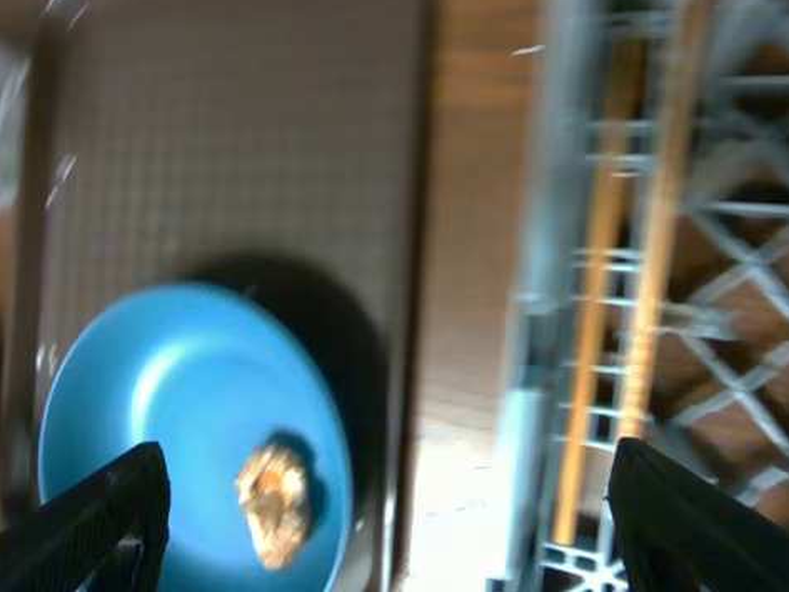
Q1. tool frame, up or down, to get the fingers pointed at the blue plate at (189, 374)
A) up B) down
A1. B

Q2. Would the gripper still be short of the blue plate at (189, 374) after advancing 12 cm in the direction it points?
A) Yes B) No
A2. A

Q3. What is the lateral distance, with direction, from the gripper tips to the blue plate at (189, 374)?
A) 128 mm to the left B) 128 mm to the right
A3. A

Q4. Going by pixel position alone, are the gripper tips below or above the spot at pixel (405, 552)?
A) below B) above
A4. B

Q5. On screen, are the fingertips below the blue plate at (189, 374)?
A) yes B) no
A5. A

